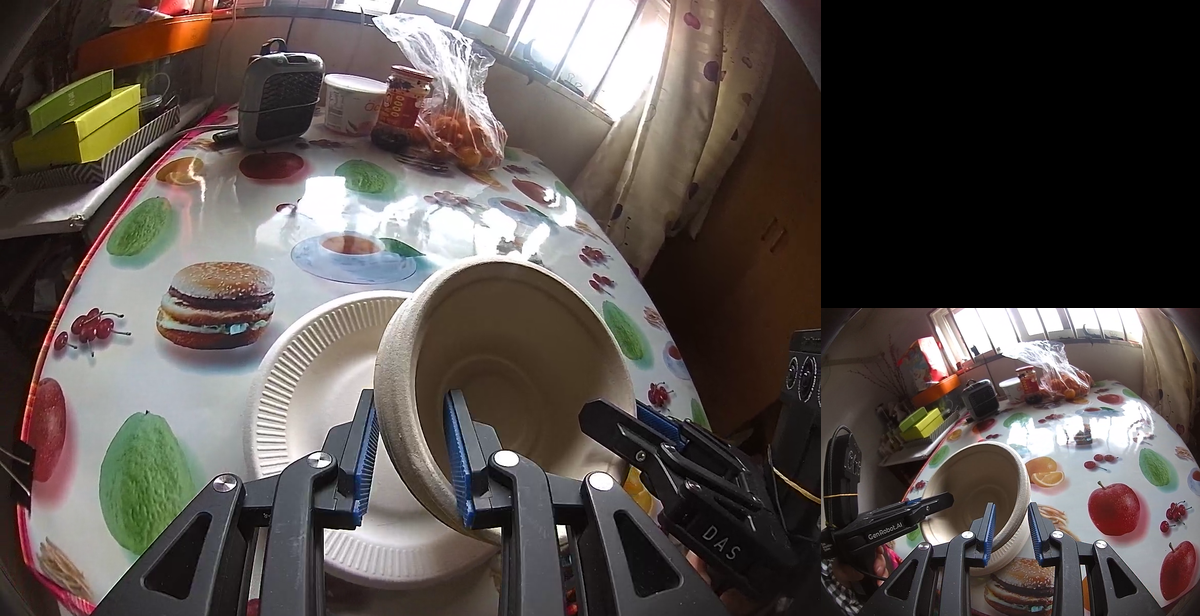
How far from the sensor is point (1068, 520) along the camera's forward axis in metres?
0.173

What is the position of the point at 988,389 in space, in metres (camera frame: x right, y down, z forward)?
(-0.077, -0.274, 0.448)

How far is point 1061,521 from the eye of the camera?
17.6 cm

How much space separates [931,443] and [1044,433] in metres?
0.483

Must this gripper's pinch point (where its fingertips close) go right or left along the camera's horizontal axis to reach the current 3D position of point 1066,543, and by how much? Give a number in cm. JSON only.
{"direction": "right", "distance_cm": 2.9}

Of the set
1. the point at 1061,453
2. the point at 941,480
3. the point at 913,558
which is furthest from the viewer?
the point at 1061,453

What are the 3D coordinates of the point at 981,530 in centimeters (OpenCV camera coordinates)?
(-1.8, 3.8, 8.3)

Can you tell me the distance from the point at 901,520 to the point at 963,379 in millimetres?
860

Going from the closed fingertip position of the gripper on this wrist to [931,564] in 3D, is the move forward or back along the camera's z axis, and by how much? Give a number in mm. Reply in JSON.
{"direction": "back", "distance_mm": 72}

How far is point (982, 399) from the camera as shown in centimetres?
45.9

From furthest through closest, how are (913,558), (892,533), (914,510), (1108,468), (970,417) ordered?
(970,417) > (1108,468) > (914,510) > (892,533) > (913,558)

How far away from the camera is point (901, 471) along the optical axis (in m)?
0.892

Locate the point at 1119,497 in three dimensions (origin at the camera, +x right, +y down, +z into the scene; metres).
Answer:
(0.156, 0.040, 0.163)

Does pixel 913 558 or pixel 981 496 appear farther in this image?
pixel 981 496

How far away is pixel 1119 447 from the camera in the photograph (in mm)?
220

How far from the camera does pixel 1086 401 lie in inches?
15.06

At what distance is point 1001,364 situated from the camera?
617mm

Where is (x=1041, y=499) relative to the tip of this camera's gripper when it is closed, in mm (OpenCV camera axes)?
(45, 9, 81)

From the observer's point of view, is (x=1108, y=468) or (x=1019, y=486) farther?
(x=1108, y=468)

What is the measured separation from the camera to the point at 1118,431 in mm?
250

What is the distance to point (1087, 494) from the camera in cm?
18.8

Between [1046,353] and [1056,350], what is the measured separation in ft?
0.141

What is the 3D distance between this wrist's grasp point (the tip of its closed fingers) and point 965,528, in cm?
7.8

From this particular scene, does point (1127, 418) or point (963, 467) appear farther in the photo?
point (1127, 418)

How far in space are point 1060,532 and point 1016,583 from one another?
11.8 cm

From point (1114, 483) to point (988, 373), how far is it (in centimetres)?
77.8

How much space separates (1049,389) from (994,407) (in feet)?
0.688
